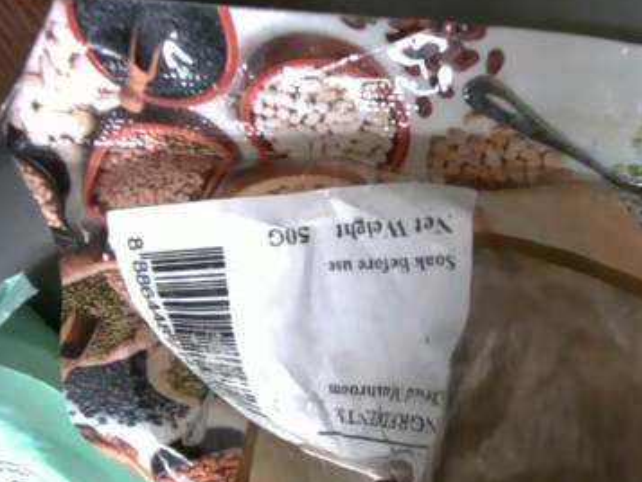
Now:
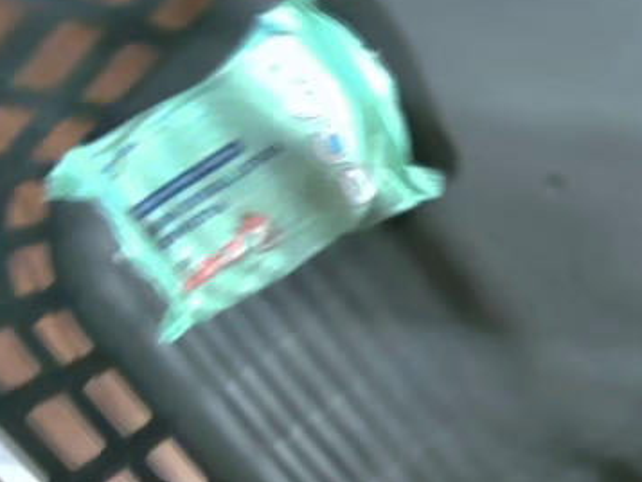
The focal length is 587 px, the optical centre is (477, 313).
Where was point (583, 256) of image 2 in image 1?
out of view
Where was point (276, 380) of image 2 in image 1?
out of view
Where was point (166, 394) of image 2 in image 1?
out of view
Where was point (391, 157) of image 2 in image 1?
out of view
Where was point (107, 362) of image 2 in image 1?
out of view
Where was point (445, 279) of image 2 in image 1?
out of view
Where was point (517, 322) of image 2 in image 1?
out of view
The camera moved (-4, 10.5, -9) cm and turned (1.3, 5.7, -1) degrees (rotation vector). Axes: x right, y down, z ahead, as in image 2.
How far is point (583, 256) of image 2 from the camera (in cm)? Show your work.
Same point in image 1: out of view, so can't triangulate
Depth ≈ 20.7 cm
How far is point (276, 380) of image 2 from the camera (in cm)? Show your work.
Same point in image 1: out of view, so can't triangulate
Depth ≈ 24.0 cm
